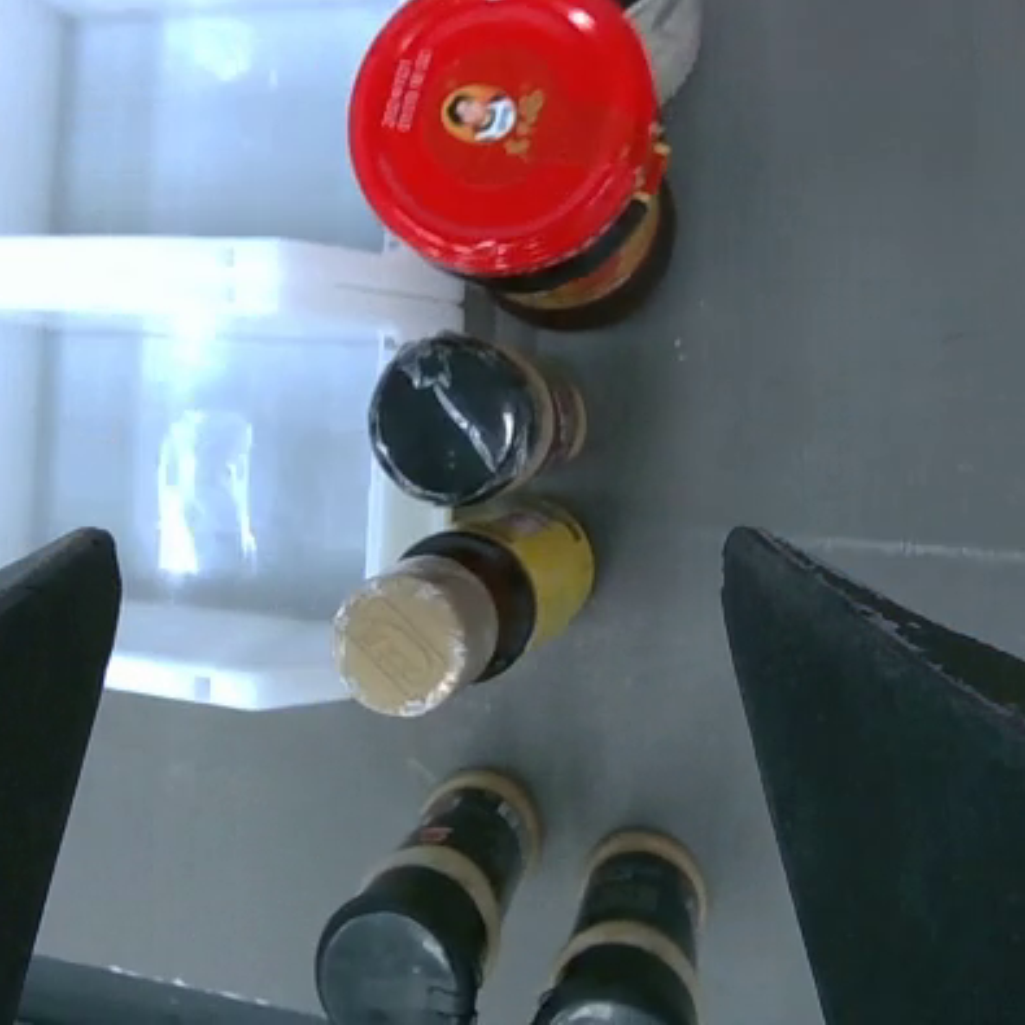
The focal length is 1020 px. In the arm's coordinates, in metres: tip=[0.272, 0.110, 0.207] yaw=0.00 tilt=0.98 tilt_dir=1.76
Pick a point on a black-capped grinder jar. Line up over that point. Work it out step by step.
Black-capped grinder jar: at (470, 421)
Spot straight below the gripper: (556, 524)
Error right in the picture: about -0.011 m
Error up in the picture: about 0.025 m
Picture right, in the arm's axes = (cos(yaw), sin(yaw)) = (cos(0.00), sin(0.00)) = (1.000, 0.000)
Picture up, in the arm's axes = (-sin(yaw), cos(yaw)) = (0.000, 1.000)
Move = error right * picture right + error up * picture up = -0.011 * (1.000, 0.000) + 0.025 * (0.000, 1.000) = (-0.011, 0.025) m
Target = tip + move = (0.272, 0.110) + (-0.011, 0.025) = (0.261, 0.135) m
Distance to move = sqrt((-0.011)^2 + 0.025^2) = 0.027 m
Already lined up (within 0.02 m)? 0.027 >= 0.02, so no
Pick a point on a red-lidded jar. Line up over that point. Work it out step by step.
Red-lidded jar: at (509, 154)
Spot straight below the gripper: (556, 524)
Error right in the picture: about 0.003 m
Error up in the picture: about 0.078 m
Picture right, in the arm's axes = (cos(yaw), sin(yaw)) = (cos(0.00), sin(0.00)) = (1.000, 0.000)
Picture up, in the arm's axes = (-sin(yaw), cos(yaw)) = (0.000, 1.000)
Move = error right * picture right + error up * picture up = 0.003 * (1.000, 0.000) + 0.078 * (0.000, 1.000) = (0.003, 0.078) m
Target = tip + move = (0.272, 0.110) + (0.003, 0.078) = (0.275, 0.188) m
Distance to move = sqrt(0.003^2 + 0.078^2) = 0.078 m
Already lined up (within 0.02 m)? 0.078 >= 0.02, so no
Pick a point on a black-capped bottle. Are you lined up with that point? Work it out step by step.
Black-capped bottle: at (406, 953)
Spot straight below the gripper: (556, 524)
Error right in the picture: about -0.028 m
Error up in the picture: about -0.101 m
Picture right, in the arm's axes = (cos(yaw), sin(yaw)) = (cos(0.00), sin(0.00)) = (1.000, 0.000)
Picture up, in the arm's axes = (-sin(yaw), cos(yaw)) = (0.000, 1.000)
Move = error right * picture right + error up * picture up = -0.028 * (1.000, 0.000) + (-0.101) * (0.000, 1.000) = (-0.028, -0.101) m
Target = tip + move = (0.272, 0.110) + (-0.028, -0.101) = (0.244, 0.009) m
Distance to move = sqrt((-0.028)^2 + (-0.101)^2) = 0.105 m
Lined up (within 0.02 m)? 0.105 >= 0.02, so no
